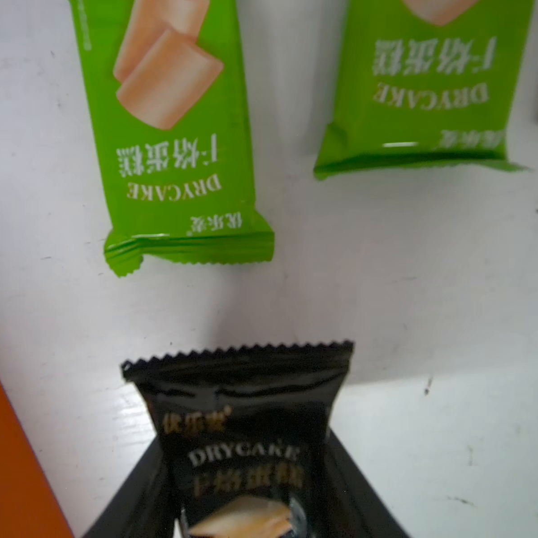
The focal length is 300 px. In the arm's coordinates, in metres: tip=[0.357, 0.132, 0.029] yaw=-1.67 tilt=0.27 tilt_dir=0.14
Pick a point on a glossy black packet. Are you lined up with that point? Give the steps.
Glossy black packet: pixel (243, 433)
Where the gripper would land: (243, 438)
Error right in the picture ≈ 0.001 m
Error up in the picture ≈ 0.020 m
Picture right, in the arm's axes = (cos(yaw), sin(yaw)) = (cos(-1.67), sin(-1.67)) = (-0.099, -0.995)
Picture up, in the arm's axes = (-sin(yaw), cos(yaw)) = (0.995, -0.099)
Move = error right * picture right + error up * picture up = 0.001 * (-0.099, -0.995) + 0.020 * (0.995, -0.099) = (0.020, -0.003) m
Target = tip + move = (0.357, 0.132) + (0.020, -0.003) = (0.377, 0.129) m
Length of the move = sqrt(0.020^2 + (-0.003)^2) = 0.02022 m
Lined up (within 0.02 m)? 0.02022 >= 0.02, so no
